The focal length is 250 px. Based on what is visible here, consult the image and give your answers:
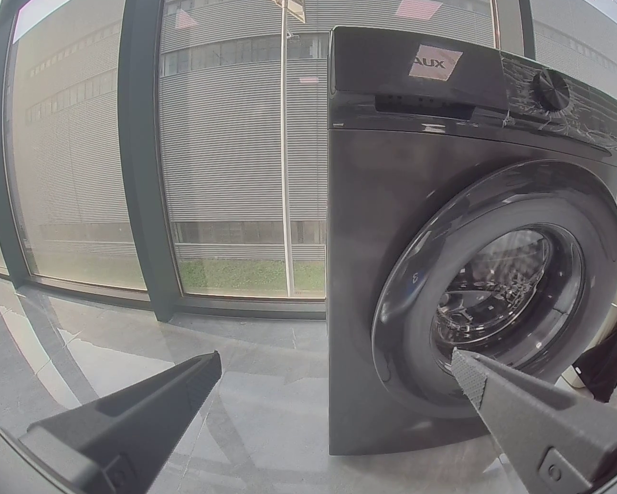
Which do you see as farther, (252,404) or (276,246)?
(276,246)

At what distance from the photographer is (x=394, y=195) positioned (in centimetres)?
27.0

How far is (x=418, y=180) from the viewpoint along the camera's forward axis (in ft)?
0.85

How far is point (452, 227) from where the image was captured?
9.62 inches

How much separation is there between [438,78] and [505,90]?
9.2 cm

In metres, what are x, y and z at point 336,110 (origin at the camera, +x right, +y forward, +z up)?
(0.029, 0.242, 0.147)

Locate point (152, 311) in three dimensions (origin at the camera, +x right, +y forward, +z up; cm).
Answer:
(-76.7, 110.4, -32.3)

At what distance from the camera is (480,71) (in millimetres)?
202

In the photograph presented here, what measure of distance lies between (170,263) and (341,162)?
3.435 ft

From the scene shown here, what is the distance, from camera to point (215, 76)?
0.79 meters

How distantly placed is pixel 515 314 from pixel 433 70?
1.662 ft

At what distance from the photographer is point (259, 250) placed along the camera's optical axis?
102.8 cm

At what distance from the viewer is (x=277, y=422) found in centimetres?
61.3

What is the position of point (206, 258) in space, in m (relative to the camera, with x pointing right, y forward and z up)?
(-0.454, 1.066, -0.055)

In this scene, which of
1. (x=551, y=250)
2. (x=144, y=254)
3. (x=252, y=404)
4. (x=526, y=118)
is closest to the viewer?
(x=526, y=118)

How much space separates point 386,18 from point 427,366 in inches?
41.75

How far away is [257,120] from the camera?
0.84 m

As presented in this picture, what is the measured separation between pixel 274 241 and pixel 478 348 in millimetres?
795

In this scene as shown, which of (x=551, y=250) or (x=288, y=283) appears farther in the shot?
(x=288, y=283)

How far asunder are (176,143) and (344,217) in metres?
0.92

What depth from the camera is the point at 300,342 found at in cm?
92.3

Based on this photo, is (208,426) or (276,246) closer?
(208,426)

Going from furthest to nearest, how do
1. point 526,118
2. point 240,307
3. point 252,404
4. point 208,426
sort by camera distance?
point 240,307
point 252,404
point 208,426
point 526,118
